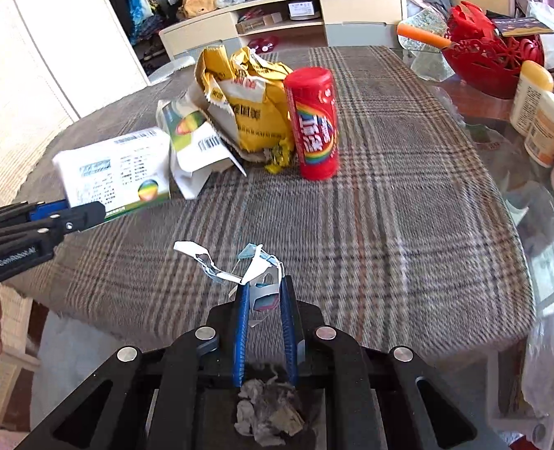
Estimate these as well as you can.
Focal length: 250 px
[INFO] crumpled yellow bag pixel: x=250, y=105
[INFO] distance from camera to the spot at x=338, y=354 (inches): 3
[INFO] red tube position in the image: x=314, y=126
